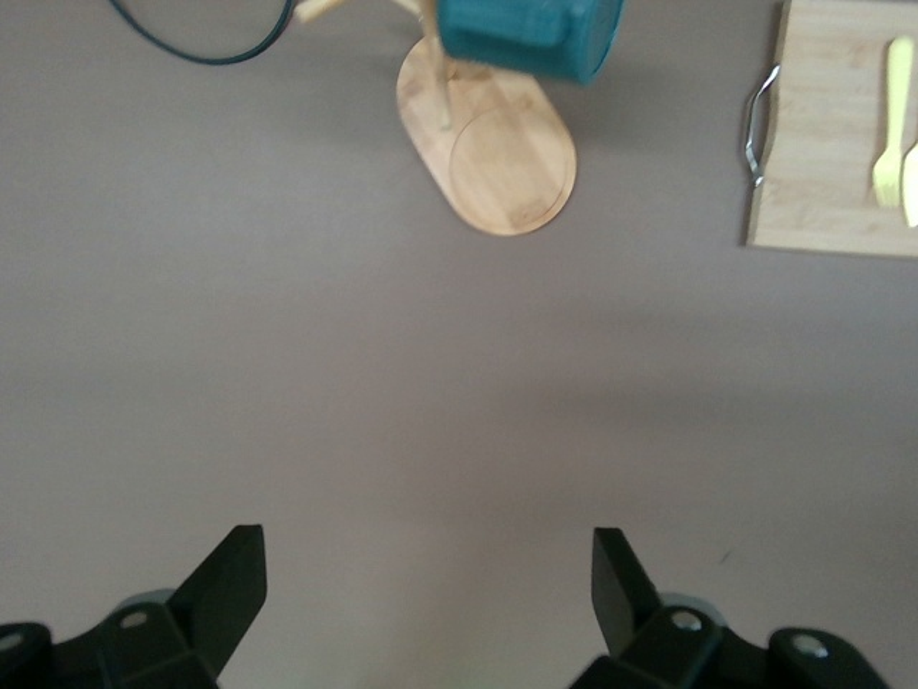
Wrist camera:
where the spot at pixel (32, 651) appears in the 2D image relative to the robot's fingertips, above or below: Below.
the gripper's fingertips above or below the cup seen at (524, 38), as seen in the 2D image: Below.
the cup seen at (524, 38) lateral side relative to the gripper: Right.
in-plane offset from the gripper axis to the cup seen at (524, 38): Right by 0.05 meters, up by 0.23 meters.
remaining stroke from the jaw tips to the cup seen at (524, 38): 0.19 meters.
